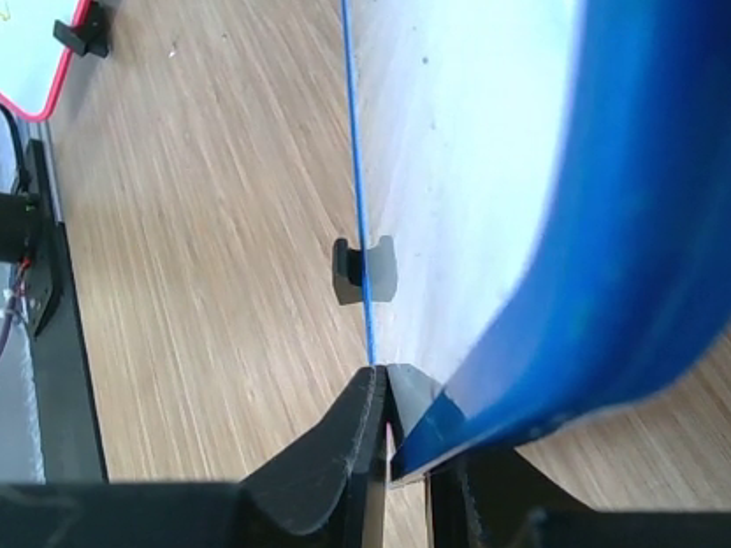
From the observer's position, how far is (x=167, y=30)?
0.468 m

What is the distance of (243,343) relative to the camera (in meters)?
0.342

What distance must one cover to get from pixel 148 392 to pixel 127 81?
0.772 feet

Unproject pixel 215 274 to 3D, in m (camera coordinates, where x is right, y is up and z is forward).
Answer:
(-0.079, -0.001, 0.375)

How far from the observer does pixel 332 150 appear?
11.75 inches

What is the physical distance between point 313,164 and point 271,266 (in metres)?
0.053

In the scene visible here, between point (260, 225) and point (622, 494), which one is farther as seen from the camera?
point (260, 225)

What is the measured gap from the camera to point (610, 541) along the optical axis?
0.107 feet

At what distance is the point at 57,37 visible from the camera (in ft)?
1.806

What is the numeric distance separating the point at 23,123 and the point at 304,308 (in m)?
0.576

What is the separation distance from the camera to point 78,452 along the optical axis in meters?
0.516

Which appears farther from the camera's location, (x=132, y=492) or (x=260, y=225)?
(x=260, y=225)

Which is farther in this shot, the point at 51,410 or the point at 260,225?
the point at 51,410

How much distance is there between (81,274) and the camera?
0.562 m

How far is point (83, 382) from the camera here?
1.712 ft

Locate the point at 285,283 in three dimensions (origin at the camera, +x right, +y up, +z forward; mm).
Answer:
(-36, -5, 317)

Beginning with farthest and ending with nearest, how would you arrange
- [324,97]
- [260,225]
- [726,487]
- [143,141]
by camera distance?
1. [143,141]
2. [260,225]
3. [324,97]
4. [726,487]

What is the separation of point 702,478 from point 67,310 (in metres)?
0.523

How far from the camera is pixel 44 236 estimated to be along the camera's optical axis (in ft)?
2.022

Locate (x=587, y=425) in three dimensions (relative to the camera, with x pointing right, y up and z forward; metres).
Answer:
(0.061, -0.042, 0.184)

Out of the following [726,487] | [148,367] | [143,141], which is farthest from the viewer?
[143,141]

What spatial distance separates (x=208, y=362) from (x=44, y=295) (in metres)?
0.293

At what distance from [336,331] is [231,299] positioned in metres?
0.095
